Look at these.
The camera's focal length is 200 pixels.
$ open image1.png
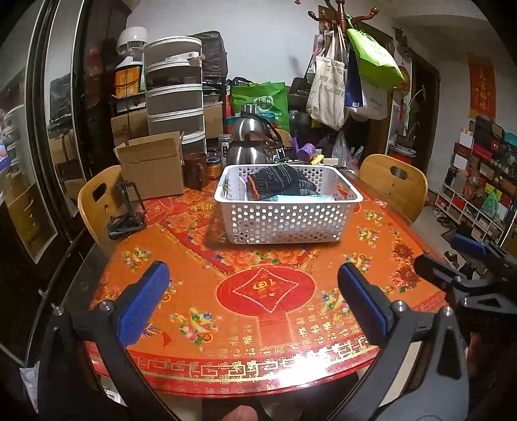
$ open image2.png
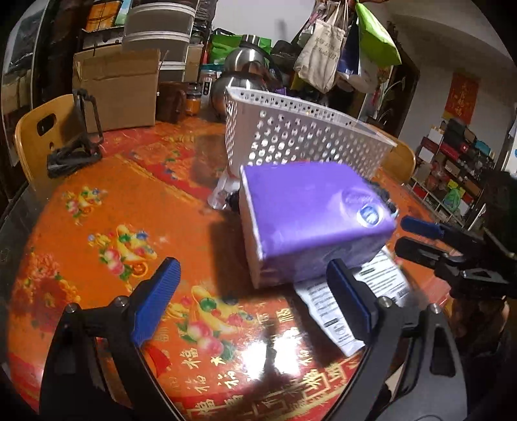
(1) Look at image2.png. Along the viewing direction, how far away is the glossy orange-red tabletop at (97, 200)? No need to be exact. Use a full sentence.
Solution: The estimated depth of the glossy orange-red tabletop at (97, 200) from the camera is 20 cm.
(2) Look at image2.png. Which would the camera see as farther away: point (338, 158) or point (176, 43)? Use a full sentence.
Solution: As for point (338, 158) and point (176, 43), the farther away is point (176, 43).
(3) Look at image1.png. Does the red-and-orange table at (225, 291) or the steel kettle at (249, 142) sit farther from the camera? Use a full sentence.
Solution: Seen from the camera, of the red-and-orange table at (225, 291) and the steel kettle at (249, 142) the further one is the steel kettle.
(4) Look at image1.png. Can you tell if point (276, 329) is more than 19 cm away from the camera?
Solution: Yes.
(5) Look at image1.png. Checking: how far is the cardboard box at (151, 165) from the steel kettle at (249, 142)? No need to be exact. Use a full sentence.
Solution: The Euclidean distance from the cardboard box at (151, 165) to the steel kettle at (249, 142) measures 33 cm.
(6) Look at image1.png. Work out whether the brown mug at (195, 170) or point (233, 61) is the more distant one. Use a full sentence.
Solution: Between the brown mug at (195, 170) and point (233, 61), the one lying at greater depth is point (233, 61).
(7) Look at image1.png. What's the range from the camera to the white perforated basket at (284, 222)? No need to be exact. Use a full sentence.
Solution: The camera sees the white perforated basket at (284, 222) at a depth of 39 cm.
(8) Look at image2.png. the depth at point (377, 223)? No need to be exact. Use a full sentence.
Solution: The camera depth at point (377, 223) is 14 cm.
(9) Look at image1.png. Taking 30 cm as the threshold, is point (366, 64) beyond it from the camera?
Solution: Yes.
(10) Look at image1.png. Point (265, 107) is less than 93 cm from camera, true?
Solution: No.
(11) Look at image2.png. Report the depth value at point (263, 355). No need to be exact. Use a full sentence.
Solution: Looking through the camera, point (263, 355) is about 12 cm away.
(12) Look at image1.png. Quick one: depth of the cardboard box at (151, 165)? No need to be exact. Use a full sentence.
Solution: Along the camera's viewing axis, the cardboard box at (151, 165) is 57 cm out.
